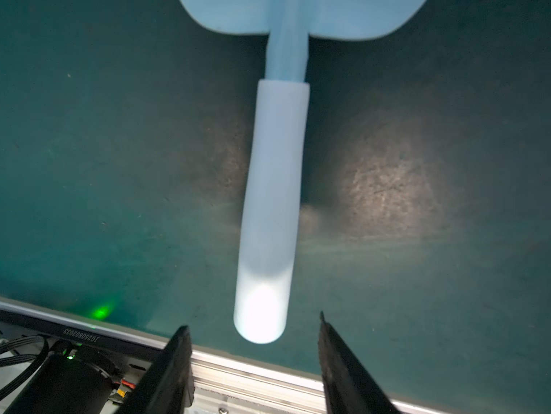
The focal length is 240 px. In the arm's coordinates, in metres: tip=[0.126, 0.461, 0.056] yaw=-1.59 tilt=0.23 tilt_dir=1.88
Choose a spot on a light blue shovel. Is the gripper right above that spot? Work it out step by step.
Light blue shovel: at (272, 187)
Going straight down, the gripper lands at: (265, 328)
Error right in the picture ~ -0.001 m
Error up in the picture ~ 0.053 m
Picture right, in the arm's axes = (cos(yaw), sin(yaw)) = (cos(-1.59), sin(-1.59)) = (-0.019, -1.000)
Picture up, in the arm's axes = (-sin(yaw), cos(yaw)) = (1.000, -0.019)
Move = error right * picture right + error up * picture up = -0.001 * (-0.019, -1.000) + 0.053 * (1.000, -0.019) = (0.053, 0.000) m
Target = tip + move = (0.126, 0.461) + (0.053, 0.000) = (0.179, 0.461) m
Distance to move = sqrt(0.053**2 + 0.000**2) = 0.053 m
Lined up (within 0.02 m)? 0.053 >= 0.02, so no
